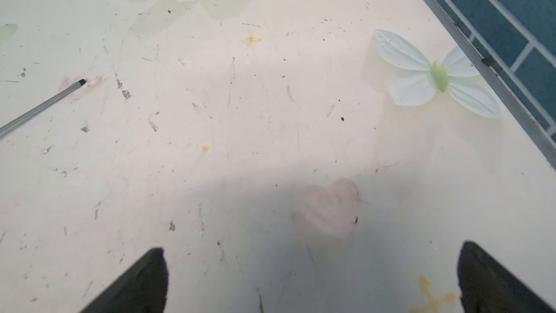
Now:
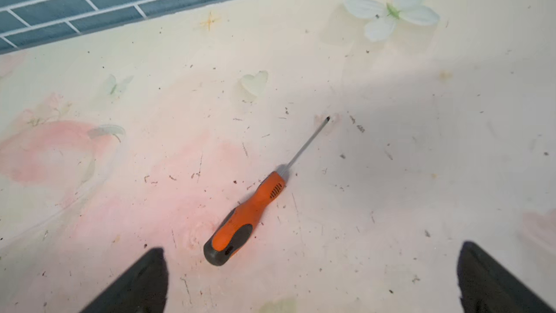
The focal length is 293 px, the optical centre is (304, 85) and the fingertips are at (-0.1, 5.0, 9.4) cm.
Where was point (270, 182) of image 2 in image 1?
out of view
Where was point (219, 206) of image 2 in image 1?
out of view
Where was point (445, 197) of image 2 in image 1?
[212, 174]
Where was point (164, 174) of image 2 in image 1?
out of view
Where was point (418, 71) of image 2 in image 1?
[223, 34]
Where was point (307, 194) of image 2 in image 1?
[1, 184]
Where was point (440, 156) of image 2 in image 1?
[221, 124]
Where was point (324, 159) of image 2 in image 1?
[53, 134]
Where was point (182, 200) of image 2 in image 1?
out of view
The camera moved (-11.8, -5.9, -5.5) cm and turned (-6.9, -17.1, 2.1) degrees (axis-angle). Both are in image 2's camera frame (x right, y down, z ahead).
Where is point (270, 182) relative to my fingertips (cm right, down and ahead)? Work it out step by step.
Same point in image 1: out of view, so can't triangulate
Depth: about 26.9 cm
Right of the camera: about -3.1 cm
Down from the camera: about 8.3 cm
From the fingertips = (right, down, depth) - fingertips = (-3.1, 8.3, 26.9) - (-0.1, 5.0, 9.4) = (-3.0, 3.3, 17.5) cm
Between the fingers? no
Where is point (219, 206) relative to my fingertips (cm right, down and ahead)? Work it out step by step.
Same point in image 1: out of view, so can't triangulate
Depth: about 28.3 cm
Right of the camera: about -8.2 cm
Down from the camera: about 10.9 cm
From the fingertips = (right, down, depth) - fingertips = (-8.2, 10.9, 28.3) - (-0.1, 5.0, 9.4) = (-8.1, 5.9, 18.9) cm
Between the fingers? no
